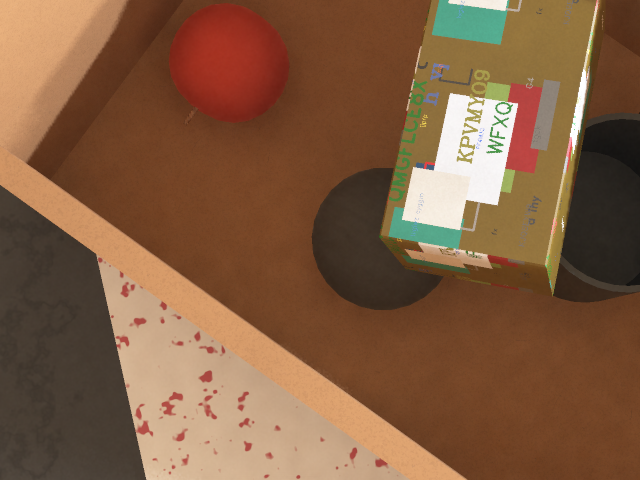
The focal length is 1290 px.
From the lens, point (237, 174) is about 27.1 inches away.
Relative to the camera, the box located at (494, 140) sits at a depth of 20.5 inches.
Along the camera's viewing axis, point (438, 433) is 26.6 inches out.
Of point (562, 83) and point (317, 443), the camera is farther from point (317, 443).
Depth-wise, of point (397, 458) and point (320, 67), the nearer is point (397, 458).
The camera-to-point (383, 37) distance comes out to 27.4 inches.
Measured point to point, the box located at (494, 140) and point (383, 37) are 7.6 inches apart.
